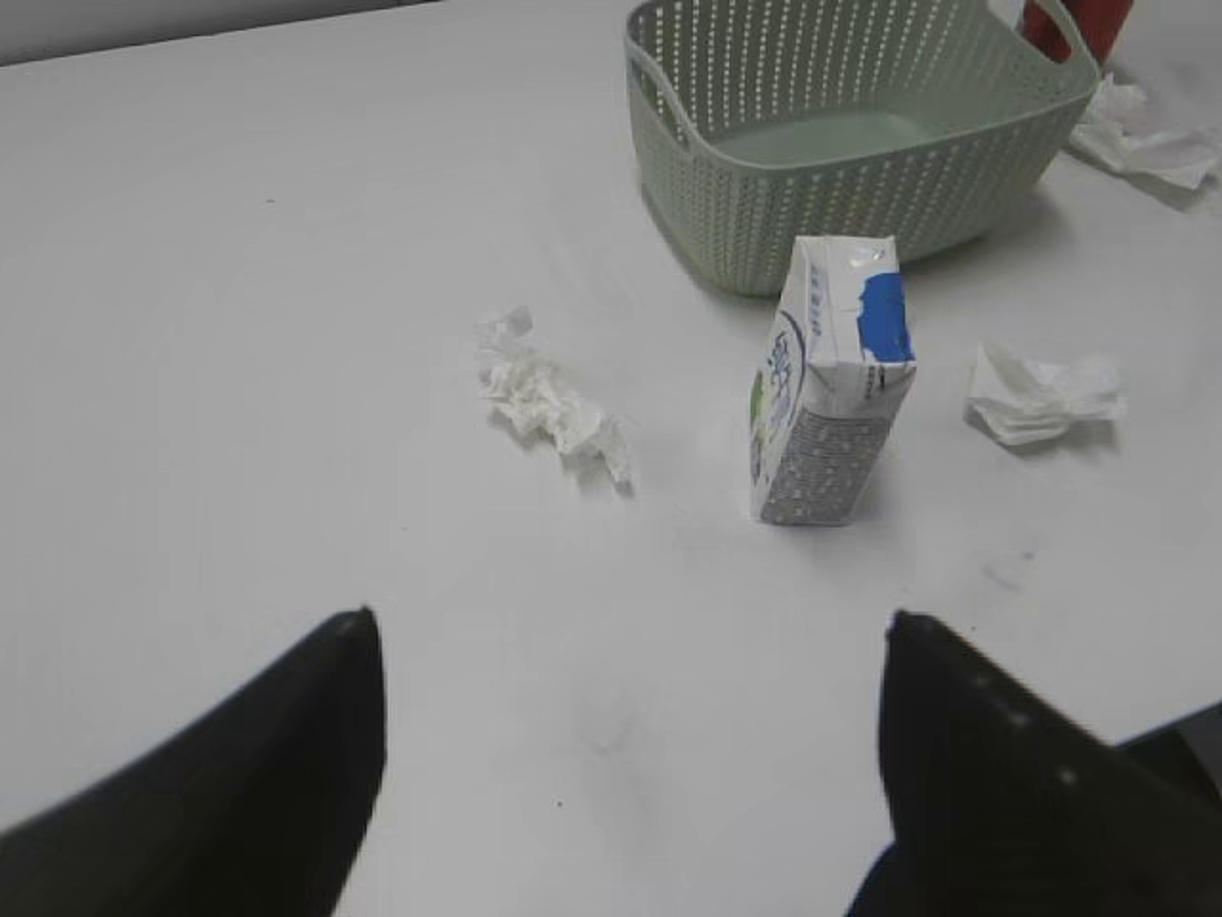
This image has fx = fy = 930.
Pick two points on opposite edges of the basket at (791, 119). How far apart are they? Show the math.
Physical size ≈ 20.3 cm
Edge pixels: (636, 147), (1060, 147)
Size in the image = 1060 - 636 = 424 px
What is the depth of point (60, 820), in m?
0.074
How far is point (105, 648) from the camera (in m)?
0.359
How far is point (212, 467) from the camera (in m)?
0.411
